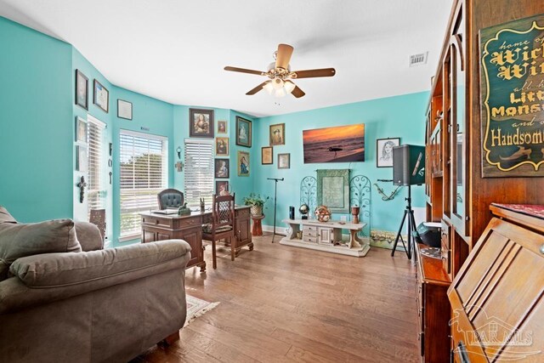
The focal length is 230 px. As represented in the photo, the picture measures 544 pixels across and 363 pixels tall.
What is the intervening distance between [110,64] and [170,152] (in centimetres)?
183

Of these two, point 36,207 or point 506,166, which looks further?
point 36,207

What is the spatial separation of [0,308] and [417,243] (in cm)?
284

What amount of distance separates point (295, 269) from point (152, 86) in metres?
3.65

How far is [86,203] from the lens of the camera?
305 cm

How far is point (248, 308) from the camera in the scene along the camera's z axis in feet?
7.37

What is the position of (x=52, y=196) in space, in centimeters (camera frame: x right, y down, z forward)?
(-237, 17, 250)

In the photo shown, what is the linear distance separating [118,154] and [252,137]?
2.84 metres

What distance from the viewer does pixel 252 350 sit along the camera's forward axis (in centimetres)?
168

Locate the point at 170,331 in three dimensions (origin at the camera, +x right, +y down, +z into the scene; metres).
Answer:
(-0.73, 1.08, 1.67)

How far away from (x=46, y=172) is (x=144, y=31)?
1.81m

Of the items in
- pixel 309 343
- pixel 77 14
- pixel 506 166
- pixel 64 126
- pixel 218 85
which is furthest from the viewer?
pixel 218 85

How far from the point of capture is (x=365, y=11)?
209cm

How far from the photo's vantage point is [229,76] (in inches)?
135

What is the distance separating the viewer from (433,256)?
1.79 metres

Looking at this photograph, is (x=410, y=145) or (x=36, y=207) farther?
(x=410, y=145)

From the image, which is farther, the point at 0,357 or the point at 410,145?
the point at 410,145

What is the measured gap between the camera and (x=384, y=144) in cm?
428

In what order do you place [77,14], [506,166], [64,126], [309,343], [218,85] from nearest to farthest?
[506,166], [309,343], [77,14], [64,126], [218,85]

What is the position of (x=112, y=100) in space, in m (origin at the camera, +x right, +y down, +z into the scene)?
(-2.58, -1.31, 3.75)

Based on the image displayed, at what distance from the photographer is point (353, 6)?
203 centimetres

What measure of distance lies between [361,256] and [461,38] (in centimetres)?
325

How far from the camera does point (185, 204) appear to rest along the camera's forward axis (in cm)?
312
